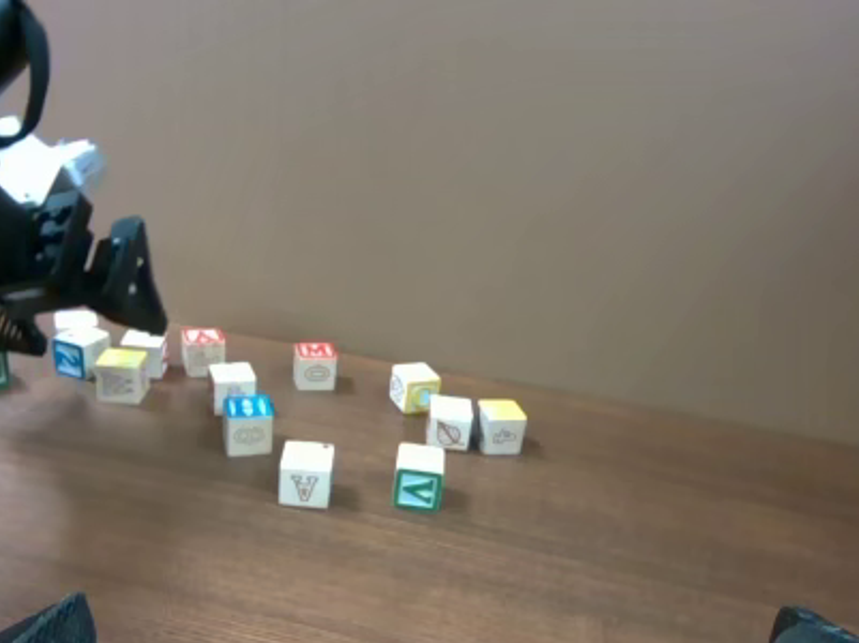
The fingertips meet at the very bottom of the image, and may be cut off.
the pale wooden cube at pixel x=249, y=410 sideways correction: 12.4 cm left
the pale wooden cube at pixel x=249, y=410 camera depth: 46.8 cm
